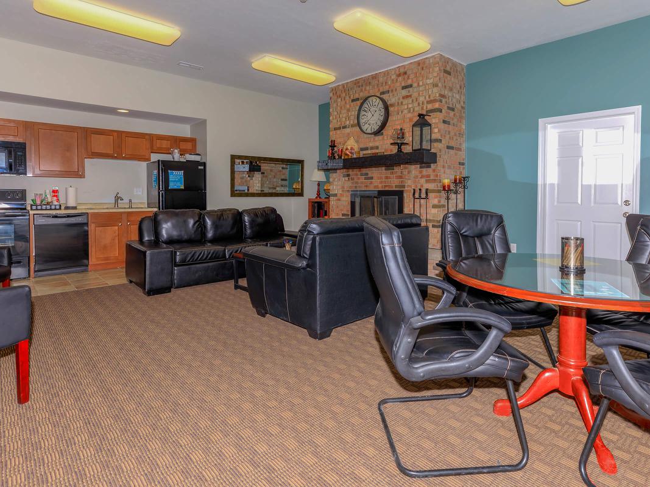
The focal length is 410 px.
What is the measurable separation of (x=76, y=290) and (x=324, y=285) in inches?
130

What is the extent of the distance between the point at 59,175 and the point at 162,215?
1.96 m

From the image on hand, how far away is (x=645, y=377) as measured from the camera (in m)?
1.41

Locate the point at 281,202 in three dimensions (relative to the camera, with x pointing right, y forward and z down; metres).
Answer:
(-0.85, 8.10, -0.81)

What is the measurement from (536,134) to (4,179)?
7.02 m

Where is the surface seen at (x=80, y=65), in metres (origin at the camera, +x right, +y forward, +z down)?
(-3.24, 5.44, -2.37)

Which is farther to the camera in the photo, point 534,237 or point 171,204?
point 171,204

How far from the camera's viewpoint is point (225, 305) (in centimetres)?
405

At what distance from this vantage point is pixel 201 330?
333cm

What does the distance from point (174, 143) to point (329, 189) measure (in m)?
2.74

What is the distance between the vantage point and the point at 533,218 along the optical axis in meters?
5.15

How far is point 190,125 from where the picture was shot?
7.25 m

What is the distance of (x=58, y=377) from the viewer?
242cm

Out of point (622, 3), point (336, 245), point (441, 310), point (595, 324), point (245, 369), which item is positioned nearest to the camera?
point (441, 310)

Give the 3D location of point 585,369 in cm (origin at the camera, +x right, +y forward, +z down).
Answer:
(96, 153, 46)

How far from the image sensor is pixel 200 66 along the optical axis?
5891mm

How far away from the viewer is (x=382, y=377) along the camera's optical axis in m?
2.47

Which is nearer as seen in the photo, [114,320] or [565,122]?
[114,320]

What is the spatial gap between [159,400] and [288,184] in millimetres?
6295

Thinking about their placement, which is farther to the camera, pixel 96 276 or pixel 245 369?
pixel 96 276

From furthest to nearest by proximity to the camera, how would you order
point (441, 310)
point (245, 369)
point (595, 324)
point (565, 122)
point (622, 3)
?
point (565, 122) > point (622, 3) > point (245, 369) > point (595, 324) > point (441, 310)

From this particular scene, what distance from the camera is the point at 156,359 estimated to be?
8.97ft

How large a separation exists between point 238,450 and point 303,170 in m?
6.95
